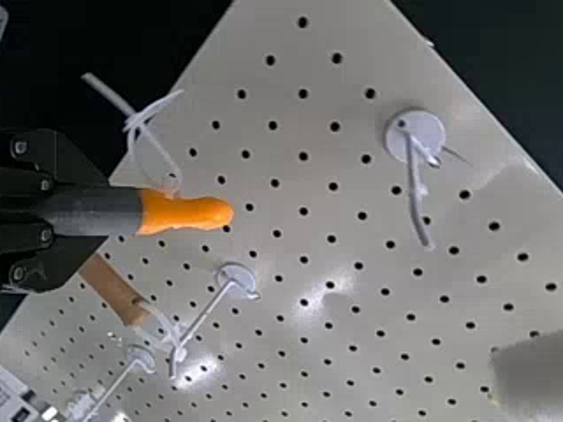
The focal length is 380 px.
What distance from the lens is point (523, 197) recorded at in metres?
0.236

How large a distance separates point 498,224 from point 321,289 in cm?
13.1

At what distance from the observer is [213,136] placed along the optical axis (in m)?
0.268

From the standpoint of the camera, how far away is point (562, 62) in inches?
8.83

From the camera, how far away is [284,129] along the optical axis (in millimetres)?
253

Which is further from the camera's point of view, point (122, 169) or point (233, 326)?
point (233, 326)

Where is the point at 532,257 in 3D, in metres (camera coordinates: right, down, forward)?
(0.161, 0.030, 0.251)

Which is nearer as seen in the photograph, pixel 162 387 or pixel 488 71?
pixel 488 71

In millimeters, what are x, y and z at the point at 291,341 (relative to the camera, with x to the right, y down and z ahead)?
(8, 114, 333)

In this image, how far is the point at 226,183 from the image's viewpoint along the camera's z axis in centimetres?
28.1

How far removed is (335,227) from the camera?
27.5 centimetres

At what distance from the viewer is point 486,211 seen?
0.245 metres

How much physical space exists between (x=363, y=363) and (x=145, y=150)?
0.814ft

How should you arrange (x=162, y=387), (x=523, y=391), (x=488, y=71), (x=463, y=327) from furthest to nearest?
(x=162, y=387)
(x=463, y=327)
(x=488, y=71)
(x=523, y=391)

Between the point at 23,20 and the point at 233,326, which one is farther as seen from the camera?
the point at 233,326

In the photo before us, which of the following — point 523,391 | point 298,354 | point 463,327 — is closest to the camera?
point 523,391

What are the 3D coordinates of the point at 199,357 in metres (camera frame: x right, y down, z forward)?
(-0.081, 0.146, 0.373)

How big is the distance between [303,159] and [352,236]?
0.066m

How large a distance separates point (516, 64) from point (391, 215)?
0.115 meters

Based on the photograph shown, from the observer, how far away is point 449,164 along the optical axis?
23.8 centimetres

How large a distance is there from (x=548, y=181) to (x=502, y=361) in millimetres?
109

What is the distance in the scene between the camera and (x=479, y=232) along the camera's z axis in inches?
9.92

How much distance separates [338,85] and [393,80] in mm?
32
